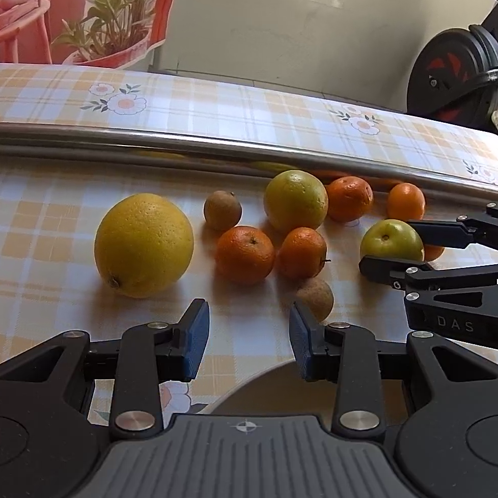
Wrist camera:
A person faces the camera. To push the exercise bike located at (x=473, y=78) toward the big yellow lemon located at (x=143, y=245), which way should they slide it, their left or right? Right.
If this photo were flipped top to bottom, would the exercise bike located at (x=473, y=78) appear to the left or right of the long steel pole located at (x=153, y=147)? Right.
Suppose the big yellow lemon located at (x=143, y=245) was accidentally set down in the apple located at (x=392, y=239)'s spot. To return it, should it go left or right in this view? Left.
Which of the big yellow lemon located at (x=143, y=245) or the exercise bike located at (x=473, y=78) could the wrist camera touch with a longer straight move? The exercise bike.
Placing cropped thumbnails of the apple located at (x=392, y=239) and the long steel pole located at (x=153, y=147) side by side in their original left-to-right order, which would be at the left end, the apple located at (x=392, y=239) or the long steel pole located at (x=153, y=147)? The long steel pole.
